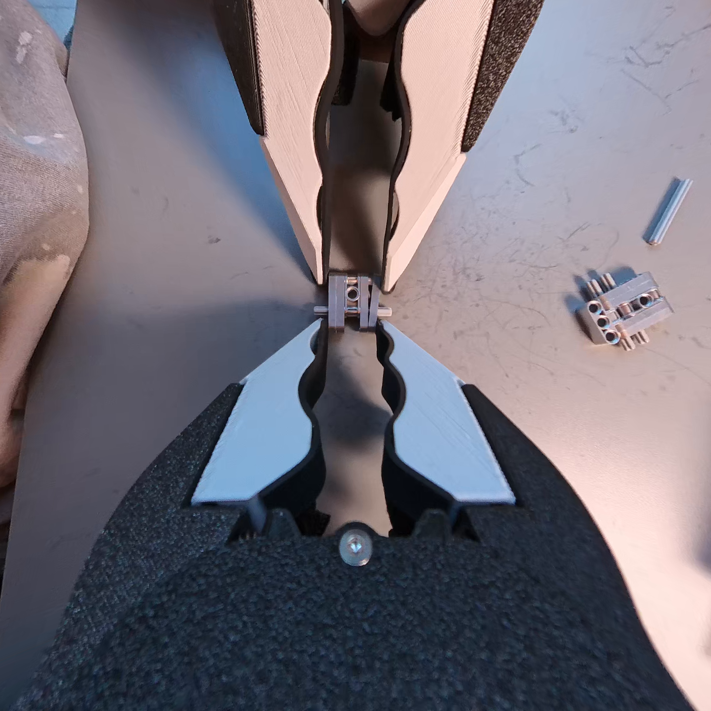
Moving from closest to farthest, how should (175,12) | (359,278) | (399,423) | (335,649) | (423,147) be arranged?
(335,649) → (399,423) → (423,147) → (359,278) → (175,12)

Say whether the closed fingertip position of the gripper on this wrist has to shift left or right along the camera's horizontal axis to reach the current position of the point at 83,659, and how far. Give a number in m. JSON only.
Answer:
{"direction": "left", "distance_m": 0.039}

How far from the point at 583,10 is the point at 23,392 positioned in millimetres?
370

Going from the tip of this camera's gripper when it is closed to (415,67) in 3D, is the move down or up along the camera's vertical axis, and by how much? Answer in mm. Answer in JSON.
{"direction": "up", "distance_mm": 76}

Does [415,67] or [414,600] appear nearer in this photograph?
[414,600]

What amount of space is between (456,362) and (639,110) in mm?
173

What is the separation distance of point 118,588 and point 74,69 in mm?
261

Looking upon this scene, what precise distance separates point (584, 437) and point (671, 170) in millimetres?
152

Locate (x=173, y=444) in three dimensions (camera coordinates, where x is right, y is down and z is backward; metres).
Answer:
(-0.046, 0.022, -0.075)

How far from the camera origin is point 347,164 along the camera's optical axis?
16.3 cm

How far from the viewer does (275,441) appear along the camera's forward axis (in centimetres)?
7.6

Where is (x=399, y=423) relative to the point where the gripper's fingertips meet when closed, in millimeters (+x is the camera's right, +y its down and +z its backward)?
(12, 33, 71)

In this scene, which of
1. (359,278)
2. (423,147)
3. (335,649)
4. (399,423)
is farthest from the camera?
(359,278)

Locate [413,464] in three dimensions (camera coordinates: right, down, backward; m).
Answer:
(0.014, 0.026, -0.070)

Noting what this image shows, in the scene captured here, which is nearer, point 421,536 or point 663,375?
point 421,536

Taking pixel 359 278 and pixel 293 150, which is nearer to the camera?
pixel 293 150

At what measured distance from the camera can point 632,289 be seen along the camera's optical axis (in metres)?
0.148

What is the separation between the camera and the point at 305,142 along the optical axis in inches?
4.27

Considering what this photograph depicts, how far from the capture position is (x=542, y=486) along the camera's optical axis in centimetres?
6.6

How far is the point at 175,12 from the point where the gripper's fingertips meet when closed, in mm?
210

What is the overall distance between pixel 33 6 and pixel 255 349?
0.813ft

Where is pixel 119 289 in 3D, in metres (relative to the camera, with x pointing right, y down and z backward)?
(-0.125, -0.035, -0.158)

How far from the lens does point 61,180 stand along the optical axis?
13.7 centimetres

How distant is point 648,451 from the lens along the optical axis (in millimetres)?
149

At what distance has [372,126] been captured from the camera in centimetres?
16.5

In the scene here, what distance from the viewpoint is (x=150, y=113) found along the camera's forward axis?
0.166 metres

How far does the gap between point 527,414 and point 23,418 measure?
26.0 centimetres
